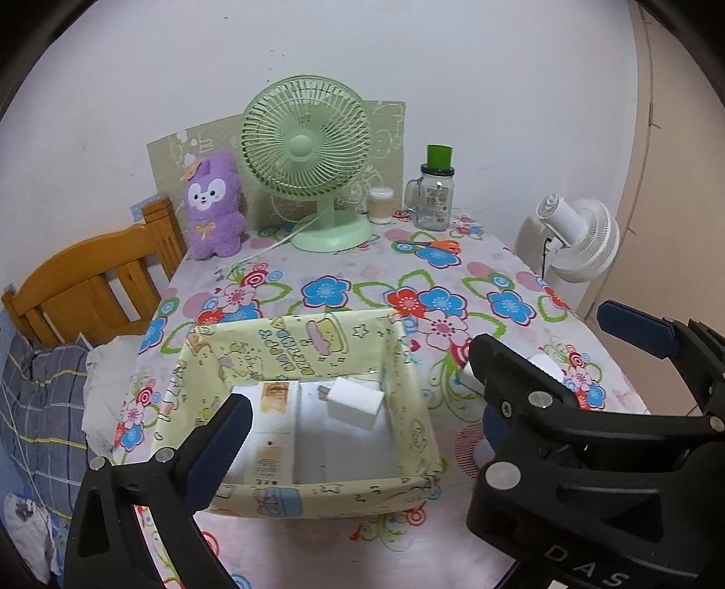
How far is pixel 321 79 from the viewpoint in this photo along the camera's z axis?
0.283 metres

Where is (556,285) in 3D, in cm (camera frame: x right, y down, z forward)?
(87.9, -14.3, 105.7)

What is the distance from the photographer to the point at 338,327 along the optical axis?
242 mm

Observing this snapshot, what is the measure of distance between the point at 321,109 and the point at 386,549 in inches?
20.06

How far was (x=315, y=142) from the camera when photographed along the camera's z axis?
0.337 m

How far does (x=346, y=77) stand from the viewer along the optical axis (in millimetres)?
426

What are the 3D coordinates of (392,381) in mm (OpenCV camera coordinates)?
(23, 55, 233)

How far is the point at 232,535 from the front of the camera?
16.9 centimetres

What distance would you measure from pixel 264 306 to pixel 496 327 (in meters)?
0.336

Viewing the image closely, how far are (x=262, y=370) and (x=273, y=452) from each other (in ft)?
0.280

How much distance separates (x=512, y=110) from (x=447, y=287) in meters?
0.587

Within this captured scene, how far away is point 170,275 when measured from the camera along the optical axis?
0.566 meters

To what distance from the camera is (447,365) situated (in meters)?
0.314

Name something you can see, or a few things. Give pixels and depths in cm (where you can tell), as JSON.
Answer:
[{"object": "white charger", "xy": [542, 365]}, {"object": "bench", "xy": [363, 272], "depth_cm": 45.8}]

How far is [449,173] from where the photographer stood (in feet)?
1.616

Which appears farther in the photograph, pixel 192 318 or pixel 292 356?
pixel 192 318

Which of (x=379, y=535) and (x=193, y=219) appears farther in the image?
(x=193, y=219)

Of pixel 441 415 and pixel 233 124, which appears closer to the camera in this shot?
pixel 441 415
